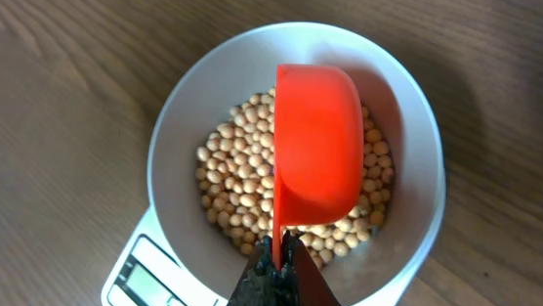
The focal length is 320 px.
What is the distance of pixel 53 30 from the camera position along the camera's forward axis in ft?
0.965

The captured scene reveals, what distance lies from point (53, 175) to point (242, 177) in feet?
0.630

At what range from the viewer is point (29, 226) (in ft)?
0.846

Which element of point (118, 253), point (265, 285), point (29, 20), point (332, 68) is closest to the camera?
point (265, 285)

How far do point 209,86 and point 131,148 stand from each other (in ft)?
0.413

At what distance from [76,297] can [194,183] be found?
16.1 cm

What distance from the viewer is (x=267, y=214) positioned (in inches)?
6.33

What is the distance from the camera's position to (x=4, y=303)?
0.250 meters

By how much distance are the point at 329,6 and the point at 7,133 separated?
300 millimetres

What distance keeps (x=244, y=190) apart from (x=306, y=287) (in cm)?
10.1

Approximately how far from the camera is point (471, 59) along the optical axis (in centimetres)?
19.7

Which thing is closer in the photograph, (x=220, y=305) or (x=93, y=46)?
(x=220, y=305)

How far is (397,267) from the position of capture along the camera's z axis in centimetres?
12.2

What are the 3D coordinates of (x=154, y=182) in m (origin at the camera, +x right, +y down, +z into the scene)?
(-0.052, 0.013, 0.141)

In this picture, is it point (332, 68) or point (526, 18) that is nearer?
point (332, 68)

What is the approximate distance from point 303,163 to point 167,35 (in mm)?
212

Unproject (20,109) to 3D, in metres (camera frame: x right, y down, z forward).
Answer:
(-0.228, -0.040, 0.285)

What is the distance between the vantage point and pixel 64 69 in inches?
11.05

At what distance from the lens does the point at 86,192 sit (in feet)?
0.821

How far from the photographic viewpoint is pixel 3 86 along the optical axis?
0.972ft

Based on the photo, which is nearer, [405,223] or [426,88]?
[405,223]

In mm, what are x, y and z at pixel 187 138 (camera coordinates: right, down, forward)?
(-41, -7, 156)

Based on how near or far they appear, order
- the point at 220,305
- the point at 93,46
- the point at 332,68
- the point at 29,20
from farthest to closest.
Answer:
the point at 29,20
the point at 93,46
the point at 220,305
the point at 332,68
